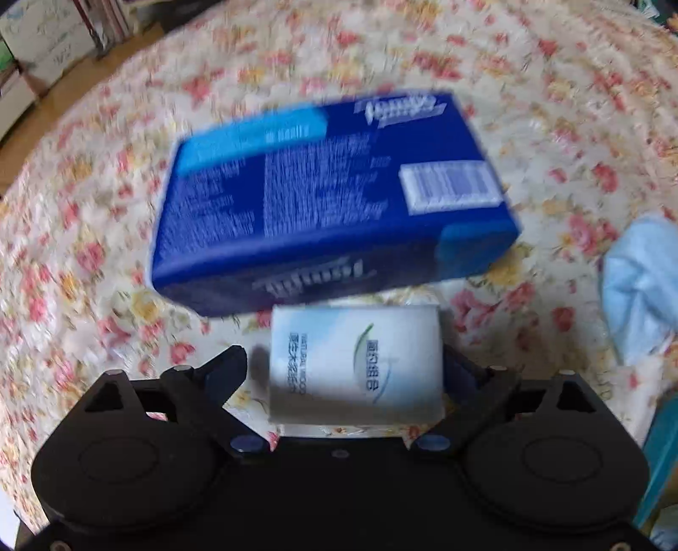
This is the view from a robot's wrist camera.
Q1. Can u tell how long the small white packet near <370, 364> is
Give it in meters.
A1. I'd guess 0.07 m.

